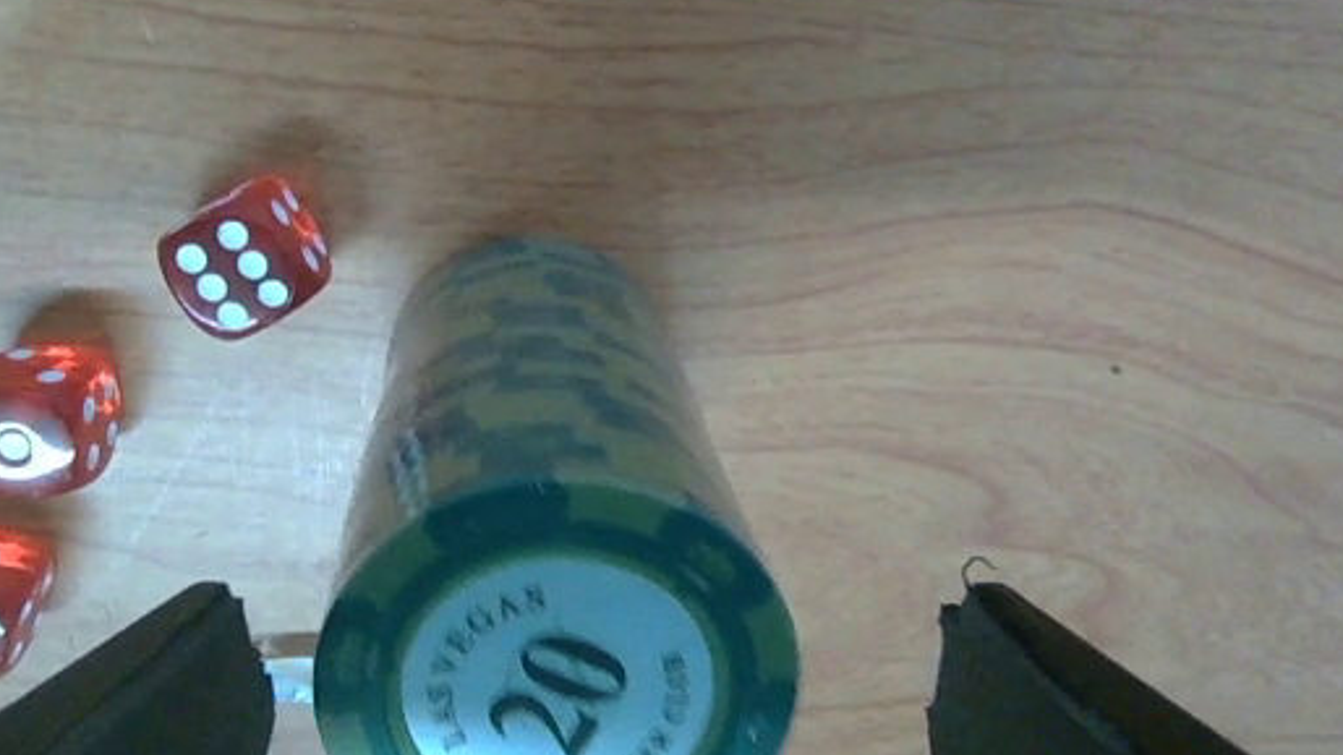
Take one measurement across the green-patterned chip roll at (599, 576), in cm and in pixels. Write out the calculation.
True size ≈ 3.8 cm
Edges: (350, 515), (789, 623)
Size in the image = √((789 - 350)² + (623 - 515)²) = 452 px
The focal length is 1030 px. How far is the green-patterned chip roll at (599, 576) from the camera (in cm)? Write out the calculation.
Depth = focal length · true size / size in the image = 1030 · 3.8 / 452 = 8.7 cm
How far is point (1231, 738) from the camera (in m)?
0.180
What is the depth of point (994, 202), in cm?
14.6
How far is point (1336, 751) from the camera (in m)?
0.182
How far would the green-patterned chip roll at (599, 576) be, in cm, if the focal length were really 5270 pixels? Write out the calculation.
Depth = focal length · true size / size in the image = 5270 · 3.8 / 452 = 44.3 cm
